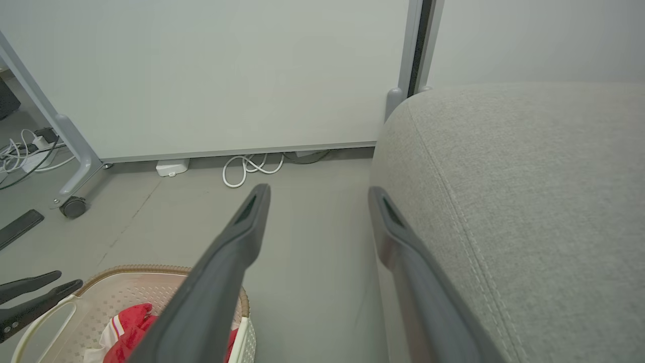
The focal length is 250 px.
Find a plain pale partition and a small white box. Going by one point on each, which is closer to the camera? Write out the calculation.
Plain pale partition: pixel (227, 76), depth ≈ 60.1 cm
Small white box: pixel (172, 167), depth ≈ 78.7 cm
Compare the depths: 60.1 < 78.7
Closer to the camera: plain pale partition
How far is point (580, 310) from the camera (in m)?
0.126
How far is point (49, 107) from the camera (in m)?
0.644
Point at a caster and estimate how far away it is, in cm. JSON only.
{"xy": [74, 206], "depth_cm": 67.0}
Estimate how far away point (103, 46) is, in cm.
54.7
